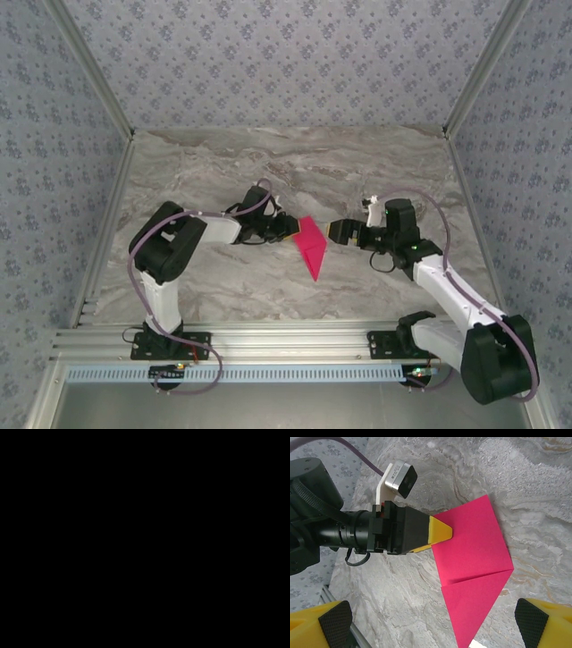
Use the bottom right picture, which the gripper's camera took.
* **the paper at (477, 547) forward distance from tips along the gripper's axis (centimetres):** 13
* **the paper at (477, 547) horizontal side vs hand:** right
